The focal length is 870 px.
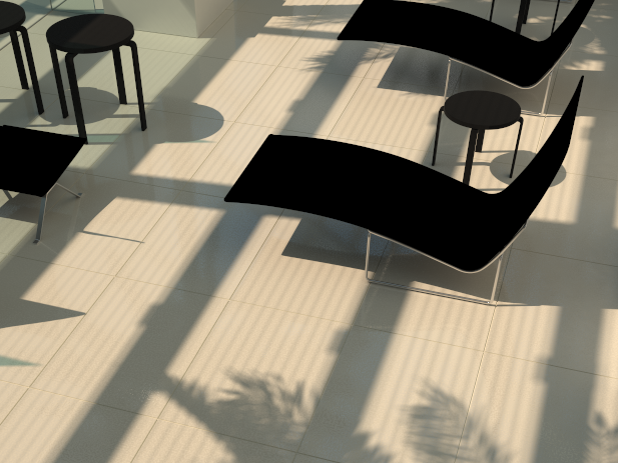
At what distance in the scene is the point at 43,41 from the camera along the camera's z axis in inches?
356

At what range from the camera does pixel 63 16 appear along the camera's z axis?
955 centimetres

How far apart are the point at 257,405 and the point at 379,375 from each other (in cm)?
75

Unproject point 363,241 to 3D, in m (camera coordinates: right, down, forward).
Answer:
(0.38, 0.08, 6.23)

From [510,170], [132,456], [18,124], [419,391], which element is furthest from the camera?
[18,124]

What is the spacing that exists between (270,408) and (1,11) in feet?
14.7

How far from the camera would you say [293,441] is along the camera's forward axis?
4.64 m

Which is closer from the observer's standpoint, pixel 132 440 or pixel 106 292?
pixel 132 440

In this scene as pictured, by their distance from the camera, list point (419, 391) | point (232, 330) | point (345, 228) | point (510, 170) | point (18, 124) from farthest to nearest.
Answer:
point (18, 124)
point (510, 170)
point (345, 228)
point (232, 330)
point (419, 391)

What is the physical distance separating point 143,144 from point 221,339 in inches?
100

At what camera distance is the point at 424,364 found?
518cm

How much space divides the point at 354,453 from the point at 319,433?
238 millimetres

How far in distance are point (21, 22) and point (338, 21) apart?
333 centimetres

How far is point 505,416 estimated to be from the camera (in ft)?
15.8

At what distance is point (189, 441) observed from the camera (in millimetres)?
4625

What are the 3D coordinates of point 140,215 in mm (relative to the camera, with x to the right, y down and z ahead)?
(-1227, -112, 6482)

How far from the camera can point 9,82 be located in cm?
828

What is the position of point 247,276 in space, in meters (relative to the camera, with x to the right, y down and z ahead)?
(-0.41, 0.30, 5.88)

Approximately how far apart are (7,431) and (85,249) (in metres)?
1.75

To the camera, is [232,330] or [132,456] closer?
[132,456]

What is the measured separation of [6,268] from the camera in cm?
593

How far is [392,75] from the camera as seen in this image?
843 cm

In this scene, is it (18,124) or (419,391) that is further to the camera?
(18,124)
